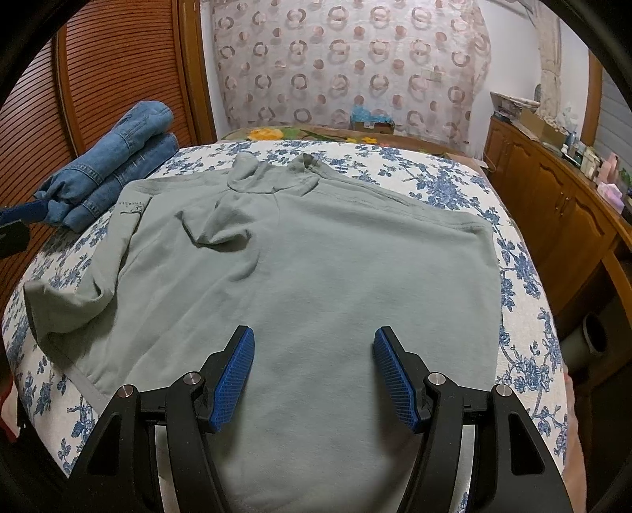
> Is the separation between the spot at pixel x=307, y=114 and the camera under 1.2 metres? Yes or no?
No
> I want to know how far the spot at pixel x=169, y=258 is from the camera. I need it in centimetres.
I'd say 17.5 centimetres.
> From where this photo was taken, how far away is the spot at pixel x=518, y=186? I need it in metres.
That's 1.103 metres.
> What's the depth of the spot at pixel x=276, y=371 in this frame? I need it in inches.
Somewhere near 4.7 inches.
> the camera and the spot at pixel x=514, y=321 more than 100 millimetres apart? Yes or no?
Yes
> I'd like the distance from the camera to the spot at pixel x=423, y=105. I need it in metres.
Roughly 1.427 metres from the viewpoint.
